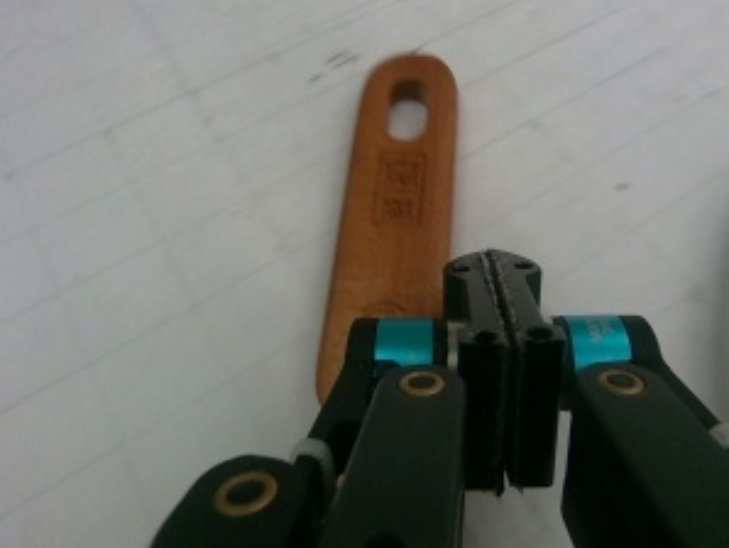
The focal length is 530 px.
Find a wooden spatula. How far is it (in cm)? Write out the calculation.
Position in the image: (395, 223)
Endpoints: (340, 222), (448, 240)
Size in pixels = sqrt((448 - 340)^2 + (240 - 222)^2) = 109 px
Real size: about 2.5 cm
Depth = focal length * real size / size in pixels = 530 * 2.5 / 109 = 12.2 cm
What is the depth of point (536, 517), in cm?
9.6
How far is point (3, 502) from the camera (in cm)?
9.8
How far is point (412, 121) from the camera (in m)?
0.136
